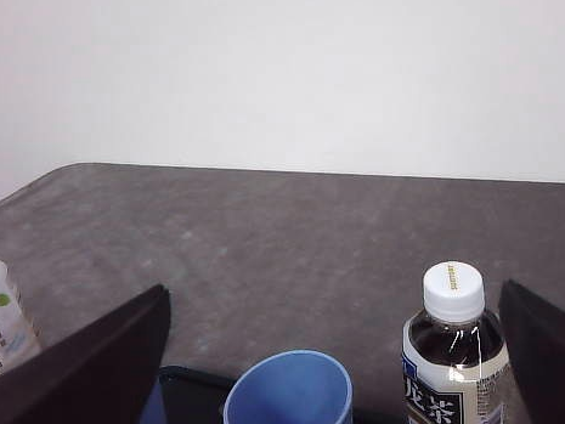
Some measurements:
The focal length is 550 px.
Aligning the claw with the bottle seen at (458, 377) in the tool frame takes 6.2 cm to the right and 12.5 cm down.
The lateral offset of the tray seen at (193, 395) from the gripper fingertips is 12.9 cm to the left.
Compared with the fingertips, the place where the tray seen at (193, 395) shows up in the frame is lower.
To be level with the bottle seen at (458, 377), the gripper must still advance 11.6 cm.
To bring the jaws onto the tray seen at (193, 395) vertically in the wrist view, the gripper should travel 30.4 cm down.
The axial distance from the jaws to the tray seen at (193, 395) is 29.2 cm.
